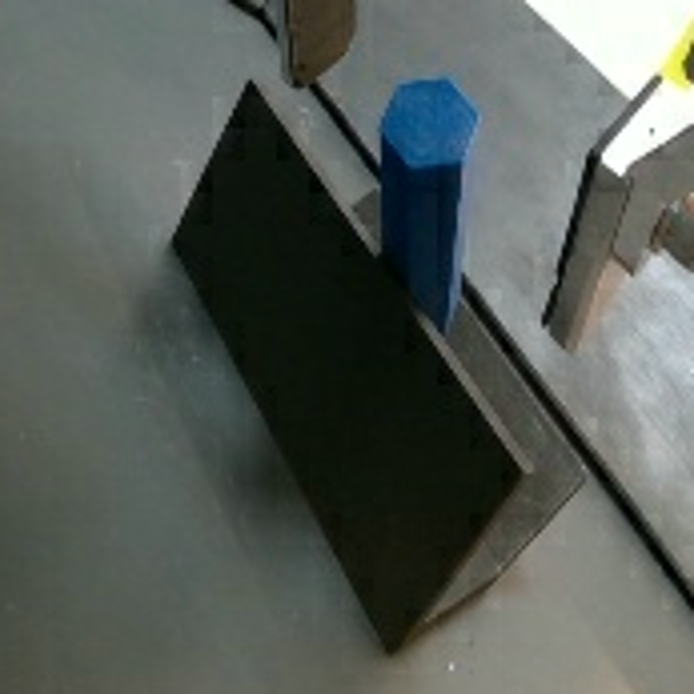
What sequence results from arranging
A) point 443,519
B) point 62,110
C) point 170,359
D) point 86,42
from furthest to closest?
point 86,42 → point 62,110 → point 170,359 → point 443,519

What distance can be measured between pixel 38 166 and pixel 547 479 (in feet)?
0.563

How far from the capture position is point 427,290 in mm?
163

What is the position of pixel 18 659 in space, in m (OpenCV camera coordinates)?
(-0.049, 0.035, 0.100)

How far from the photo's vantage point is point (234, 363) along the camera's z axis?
0.187 m

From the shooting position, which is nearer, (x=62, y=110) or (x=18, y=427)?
(x=18, y=427)

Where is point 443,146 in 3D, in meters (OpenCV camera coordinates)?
(0.021, -0.033, 0.133)

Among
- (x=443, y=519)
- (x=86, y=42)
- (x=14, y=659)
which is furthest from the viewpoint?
(x=86, y=42)

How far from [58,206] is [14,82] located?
0.050 meters

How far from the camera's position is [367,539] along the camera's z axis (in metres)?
0.158

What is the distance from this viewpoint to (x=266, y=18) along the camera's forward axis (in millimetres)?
519

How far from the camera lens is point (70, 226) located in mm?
176

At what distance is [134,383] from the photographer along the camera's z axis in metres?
0.154

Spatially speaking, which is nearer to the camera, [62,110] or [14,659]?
[14,659]

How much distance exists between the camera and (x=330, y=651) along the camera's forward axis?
14.2cm

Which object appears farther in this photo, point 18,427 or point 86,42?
point 86,42

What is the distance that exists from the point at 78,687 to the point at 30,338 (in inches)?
2.45

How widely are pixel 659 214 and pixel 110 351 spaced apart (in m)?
0.123

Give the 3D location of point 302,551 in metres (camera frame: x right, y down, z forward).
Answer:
(-0.010, 0.037, 0.157)

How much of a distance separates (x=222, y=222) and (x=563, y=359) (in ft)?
0.817

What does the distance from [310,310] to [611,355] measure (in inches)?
10.40

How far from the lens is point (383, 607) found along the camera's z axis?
0.508 feet

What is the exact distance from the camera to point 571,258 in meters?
0.122
